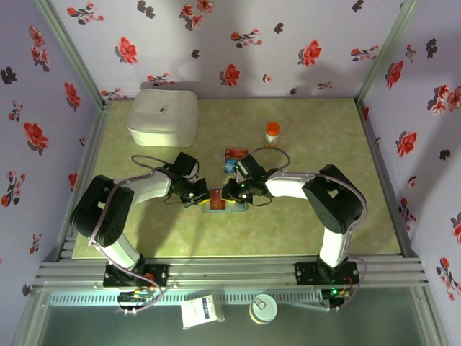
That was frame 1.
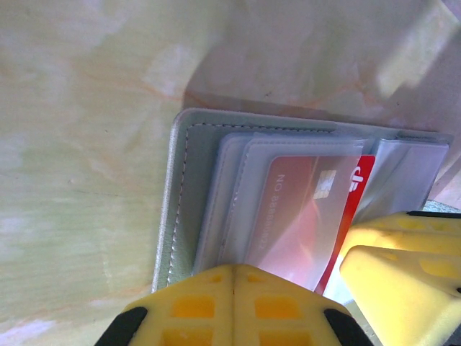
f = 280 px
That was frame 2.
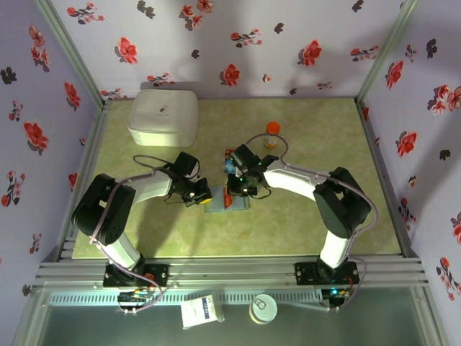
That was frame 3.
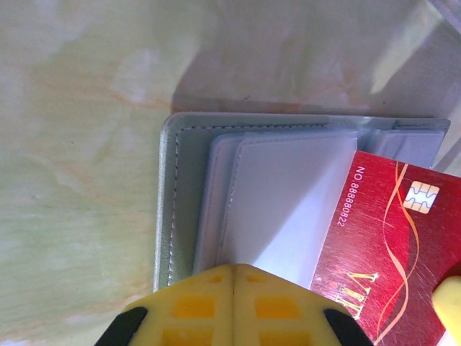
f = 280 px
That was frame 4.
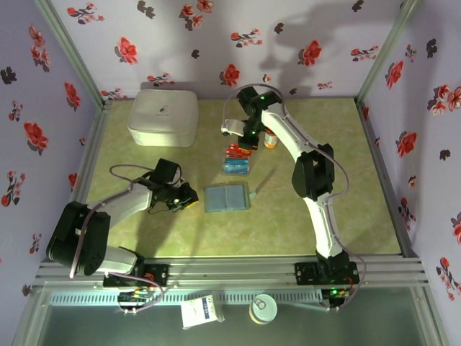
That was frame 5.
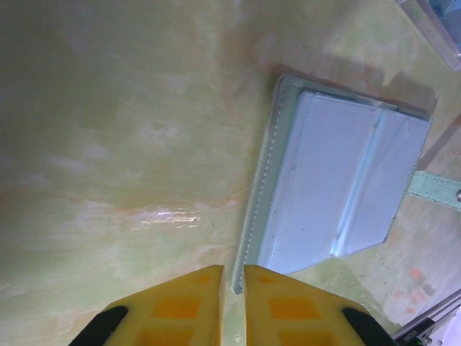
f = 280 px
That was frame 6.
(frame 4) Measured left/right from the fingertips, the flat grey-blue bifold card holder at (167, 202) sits 18mm left.
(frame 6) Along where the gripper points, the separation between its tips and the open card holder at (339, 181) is 63mm.
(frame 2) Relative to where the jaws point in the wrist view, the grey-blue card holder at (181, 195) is 29mm up.
